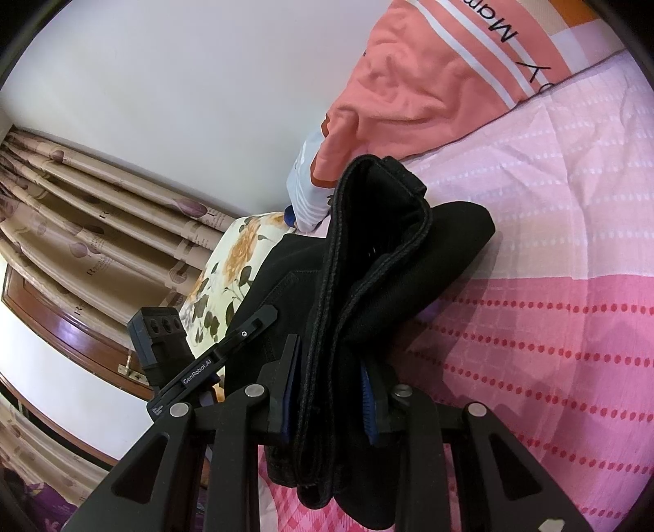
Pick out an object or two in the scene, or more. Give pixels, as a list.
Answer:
- pants [368,262]

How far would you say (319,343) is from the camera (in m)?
0.085

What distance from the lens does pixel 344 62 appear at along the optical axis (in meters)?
0.281

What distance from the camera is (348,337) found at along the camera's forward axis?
9.1 centimetres

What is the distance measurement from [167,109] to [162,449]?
2.333 ft

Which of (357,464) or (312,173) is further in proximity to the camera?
(312,173)

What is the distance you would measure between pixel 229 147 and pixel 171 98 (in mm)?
225

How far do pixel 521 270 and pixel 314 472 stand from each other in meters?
0.135

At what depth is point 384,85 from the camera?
0.190m

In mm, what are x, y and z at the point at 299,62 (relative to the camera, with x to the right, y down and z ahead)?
(-42, -347, 298)

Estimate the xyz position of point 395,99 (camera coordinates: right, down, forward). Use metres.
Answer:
(0.070, -0.169, 0.192)

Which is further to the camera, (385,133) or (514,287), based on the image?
(385,133)

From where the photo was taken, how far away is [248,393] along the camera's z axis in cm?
7.2

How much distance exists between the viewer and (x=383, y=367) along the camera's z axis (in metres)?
0.087

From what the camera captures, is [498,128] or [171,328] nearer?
[498,128]

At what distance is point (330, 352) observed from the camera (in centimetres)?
8.7

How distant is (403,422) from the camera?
6.2cm

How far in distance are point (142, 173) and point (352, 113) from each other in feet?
3.303
